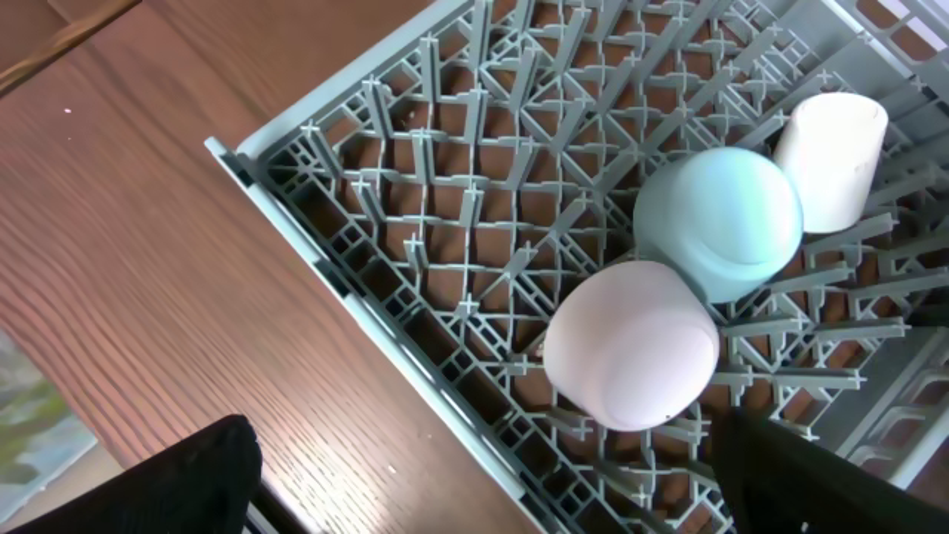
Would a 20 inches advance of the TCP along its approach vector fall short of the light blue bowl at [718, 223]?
Nope.
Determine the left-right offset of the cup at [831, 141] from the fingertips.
25.0 centimetres to the right.
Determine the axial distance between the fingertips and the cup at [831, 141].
Around 27.4 centimetres.
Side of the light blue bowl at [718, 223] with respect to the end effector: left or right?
Right.
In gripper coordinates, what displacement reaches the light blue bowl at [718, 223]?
16.4 centimetres to the right / 4.5 centimetres down / 23.9 centimetres forward.
